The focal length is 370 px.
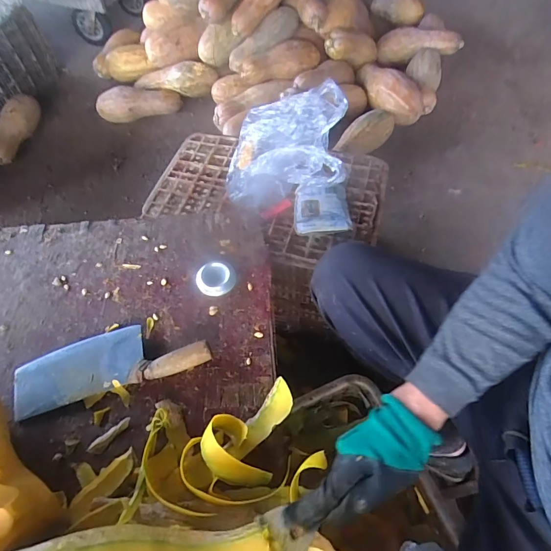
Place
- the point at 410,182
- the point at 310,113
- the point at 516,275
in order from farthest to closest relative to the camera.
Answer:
the point at 410,182
the point at 310,113
the point at 516,275

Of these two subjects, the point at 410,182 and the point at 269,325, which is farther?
the point at 410,182

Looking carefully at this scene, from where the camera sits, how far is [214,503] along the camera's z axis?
436mm

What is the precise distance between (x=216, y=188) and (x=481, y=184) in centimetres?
86.8

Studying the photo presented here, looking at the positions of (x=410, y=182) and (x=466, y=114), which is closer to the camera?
(x=410, y=182)

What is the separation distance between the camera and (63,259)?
64.9 centimetres

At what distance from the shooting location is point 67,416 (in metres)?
0.507

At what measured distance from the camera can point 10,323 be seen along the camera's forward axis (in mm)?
588

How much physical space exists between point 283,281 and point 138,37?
1.600 m

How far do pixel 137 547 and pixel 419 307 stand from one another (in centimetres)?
42.1

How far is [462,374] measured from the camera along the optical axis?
15.21 inches

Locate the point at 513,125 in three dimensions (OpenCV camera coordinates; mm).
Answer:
(888, -562, 1385)

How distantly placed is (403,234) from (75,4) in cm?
191.9

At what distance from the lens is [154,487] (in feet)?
1.477

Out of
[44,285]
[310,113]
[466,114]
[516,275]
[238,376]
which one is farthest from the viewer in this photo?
[466,114]

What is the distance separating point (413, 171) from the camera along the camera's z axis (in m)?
1.226

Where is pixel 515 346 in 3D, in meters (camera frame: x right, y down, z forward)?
(0.245, 0.072, 0.379)

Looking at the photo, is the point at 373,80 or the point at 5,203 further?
the point at 373,80

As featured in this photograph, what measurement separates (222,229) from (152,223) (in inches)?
5.15

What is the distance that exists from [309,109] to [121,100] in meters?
1.024

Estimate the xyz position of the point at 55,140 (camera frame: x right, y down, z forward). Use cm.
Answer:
(-86.8, -53.2, 146.3)

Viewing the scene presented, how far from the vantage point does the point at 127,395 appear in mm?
519

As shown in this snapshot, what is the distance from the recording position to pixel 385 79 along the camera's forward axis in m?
1.330
